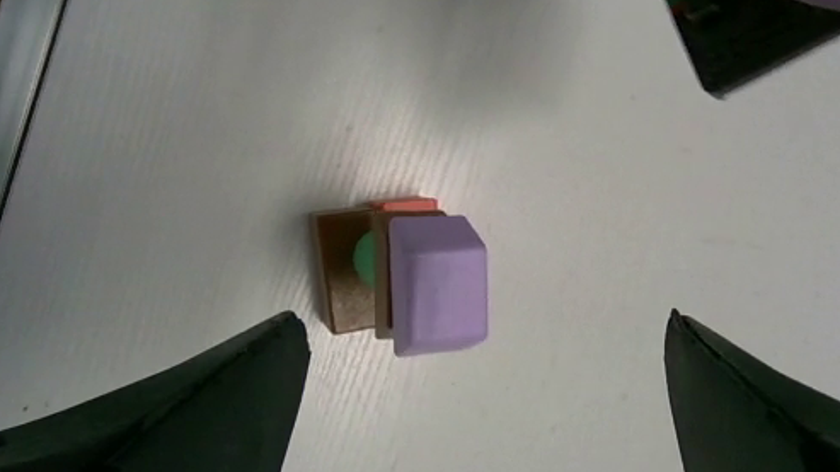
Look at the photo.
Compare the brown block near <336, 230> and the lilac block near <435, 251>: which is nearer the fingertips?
the lilac block

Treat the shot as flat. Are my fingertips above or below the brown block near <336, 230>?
below

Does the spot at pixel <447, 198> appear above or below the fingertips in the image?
above

